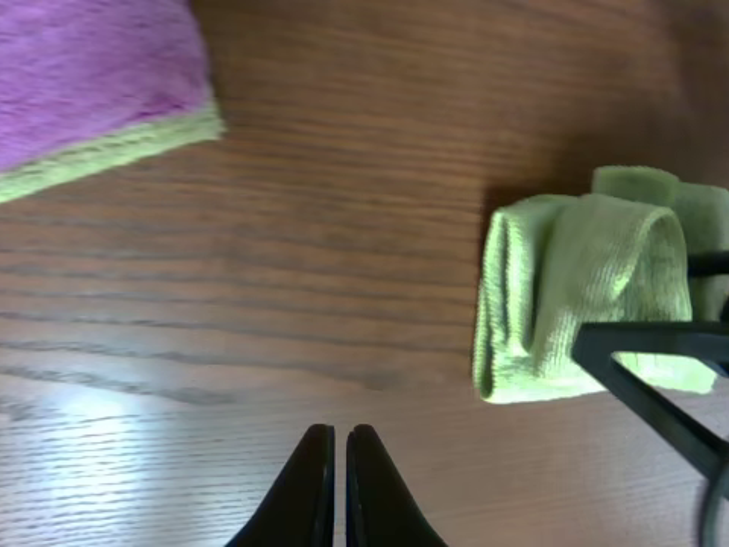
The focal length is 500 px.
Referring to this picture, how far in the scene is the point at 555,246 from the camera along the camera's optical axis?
231mm

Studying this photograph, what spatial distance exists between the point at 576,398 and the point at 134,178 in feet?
0.886

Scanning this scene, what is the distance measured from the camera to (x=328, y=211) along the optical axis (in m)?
0.234

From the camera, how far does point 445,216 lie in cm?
25.4

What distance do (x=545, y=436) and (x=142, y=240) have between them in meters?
0.248

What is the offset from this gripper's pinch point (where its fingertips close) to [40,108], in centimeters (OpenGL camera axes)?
(-8.9, 8.2, -4.3)

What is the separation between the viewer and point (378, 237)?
244 millimetres

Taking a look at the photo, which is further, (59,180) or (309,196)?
(309,196)

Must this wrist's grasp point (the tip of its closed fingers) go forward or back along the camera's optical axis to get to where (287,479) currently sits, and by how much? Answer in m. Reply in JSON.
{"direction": "back", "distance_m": 0.026}

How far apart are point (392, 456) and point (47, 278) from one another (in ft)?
0.619

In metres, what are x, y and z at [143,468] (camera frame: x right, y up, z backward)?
(-0.104, -0.091, -0.225)

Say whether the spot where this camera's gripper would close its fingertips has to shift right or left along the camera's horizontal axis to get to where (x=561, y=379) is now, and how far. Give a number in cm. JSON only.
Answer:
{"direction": "right", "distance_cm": 9.6}

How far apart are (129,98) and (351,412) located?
0.581 ft

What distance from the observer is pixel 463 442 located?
27.9 cm

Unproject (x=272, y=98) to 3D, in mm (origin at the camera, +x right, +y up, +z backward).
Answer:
(-41, 78, -218)

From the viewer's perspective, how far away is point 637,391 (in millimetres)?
177

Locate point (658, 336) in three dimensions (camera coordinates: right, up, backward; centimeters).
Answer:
(9.8, -2.1, -16.9)

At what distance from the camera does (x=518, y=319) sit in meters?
0.240

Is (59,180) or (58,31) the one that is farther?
(59,180)

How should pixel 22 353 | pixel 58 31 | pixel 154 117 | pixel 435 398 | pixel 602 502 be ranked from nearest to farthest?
pixel 58 31 → pixel 154 117 → pixel 22 353 → pixel 435 398 → pixel 602 502

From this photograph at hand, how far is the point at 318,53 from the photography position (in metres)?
0.221

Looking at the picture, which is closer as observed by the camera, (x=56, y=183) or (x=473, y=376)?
(x=56, y=183)

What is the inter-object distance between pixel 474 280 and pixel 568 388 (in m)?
0.070

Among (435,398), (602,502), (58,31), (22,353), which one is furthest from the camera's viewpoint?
(602,502)

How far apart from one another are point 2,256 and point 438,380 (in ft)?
0.696

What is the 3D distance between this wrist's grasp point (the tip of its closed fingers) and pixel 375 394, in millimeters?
165

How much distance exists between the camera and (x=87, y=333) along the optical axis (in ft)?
0.682
